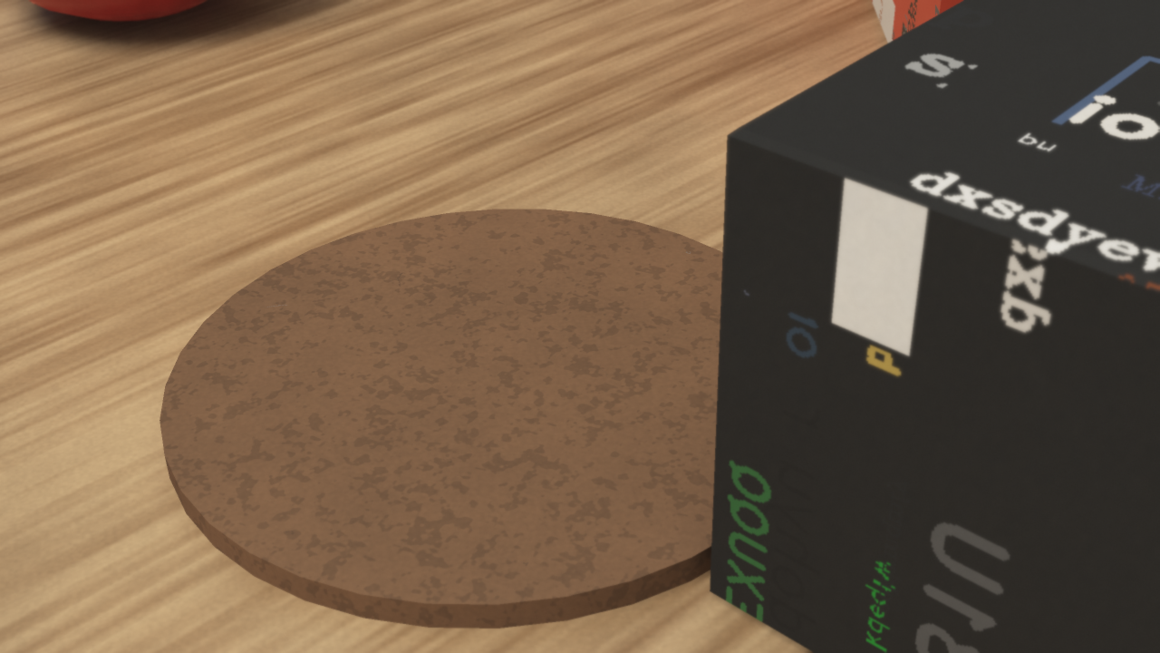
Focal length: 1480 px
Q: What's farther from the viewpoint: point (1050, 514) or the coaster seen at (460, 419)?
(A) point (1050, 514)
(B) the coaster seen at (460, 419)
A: B
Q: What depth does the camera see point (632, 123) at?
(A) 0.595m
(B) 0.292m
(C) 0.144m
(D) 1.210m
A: B
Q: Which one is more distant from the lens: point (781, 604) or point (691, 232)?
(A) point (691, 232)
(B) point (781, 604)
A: A
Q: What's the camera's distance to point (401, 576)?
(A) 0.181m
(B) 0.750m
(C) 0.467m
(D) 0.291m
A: A
